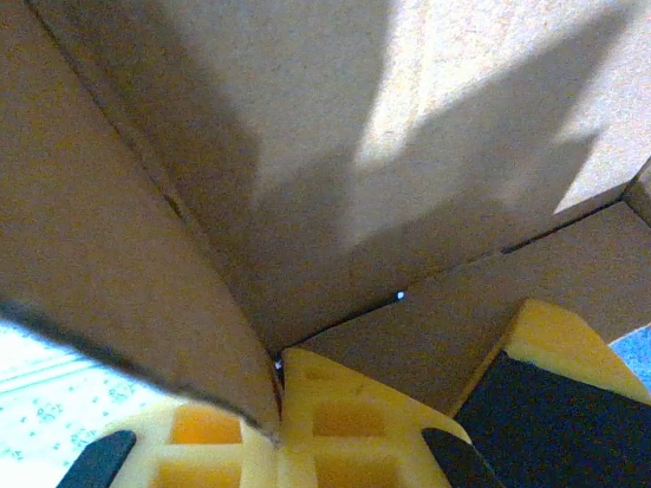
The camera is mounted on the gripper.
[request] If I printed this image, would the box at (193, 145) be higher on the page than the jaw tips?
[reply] yes
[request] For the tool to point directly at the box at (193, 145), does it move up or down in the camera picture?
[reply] up
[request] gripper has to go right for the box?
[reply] no
